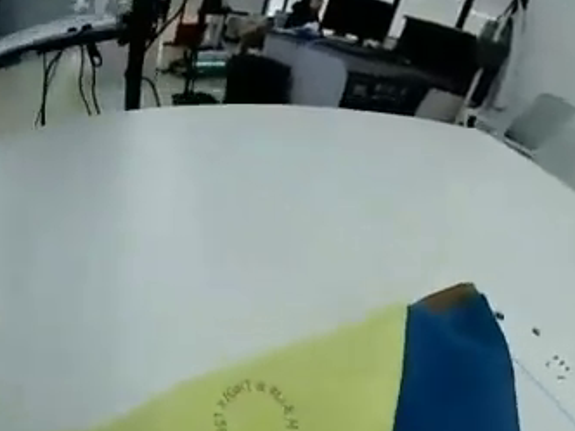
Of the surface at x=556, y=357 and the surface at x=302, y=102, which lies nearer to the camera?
surface at x=556, y=357

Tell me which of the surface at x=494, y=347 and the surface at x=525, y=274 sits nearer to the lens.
surface at x=494, y=347

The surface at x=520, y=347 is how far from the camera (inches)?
8.0

